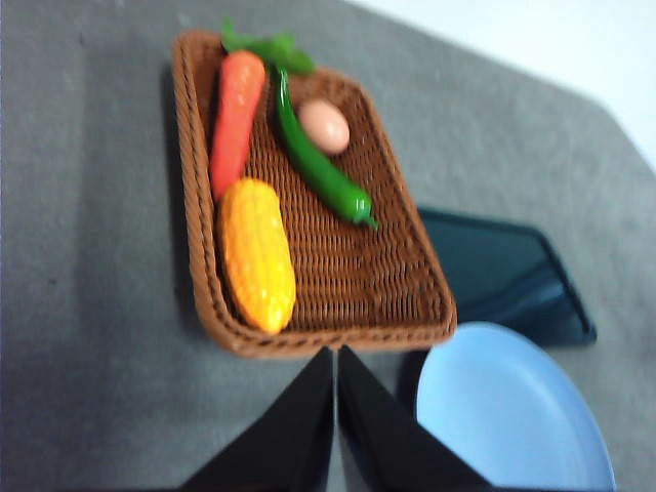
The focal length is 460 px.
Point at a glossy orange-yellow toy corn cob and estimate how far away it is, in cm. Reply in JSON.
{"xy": [256, 253], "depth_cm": 29.2}
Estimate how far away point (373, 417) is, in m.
0.084
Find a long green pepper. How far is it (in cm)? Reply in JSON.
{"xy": [315, 163], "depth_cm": 42.1}
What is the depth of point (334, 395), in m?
0.118
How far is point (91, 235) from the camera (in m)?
0.320
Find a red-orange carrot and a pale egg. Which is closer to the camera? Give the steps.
Red-orange carrot: at (234, 121), depth ≈ 37.4 cm
Pale egg: at (323, 126), depth ≈ 44.3 cm
Depths: 37.4 < 44.3
Answer: red-orange carrot
